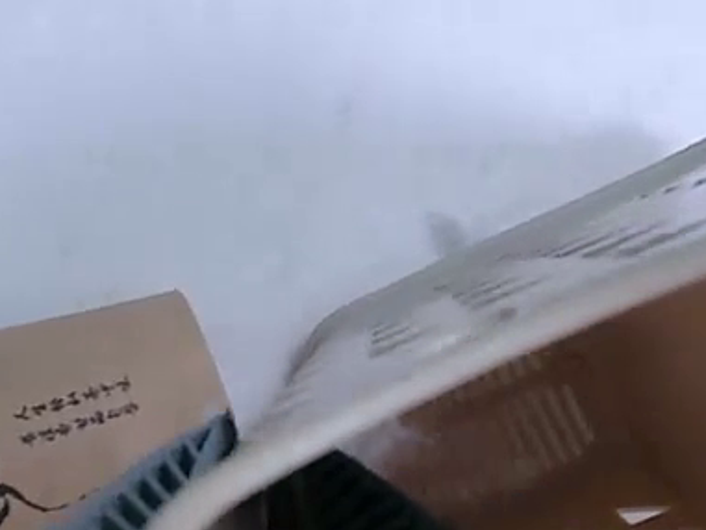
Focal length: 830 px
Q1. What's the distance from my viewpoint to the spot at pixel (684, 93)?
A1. 0.253 metres

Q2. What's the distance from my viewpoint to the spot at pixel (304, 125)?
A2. 0.240 metres

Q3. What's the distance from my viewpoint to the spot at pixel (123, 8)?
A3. 0.240 metres

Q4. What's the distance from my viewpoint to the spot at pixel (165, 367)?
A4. 0.174 metres

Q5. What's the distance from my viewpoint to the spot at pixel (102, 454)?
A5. 0.164 metres

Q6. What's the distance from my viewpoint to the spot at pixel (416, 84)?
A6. 0.245 metres

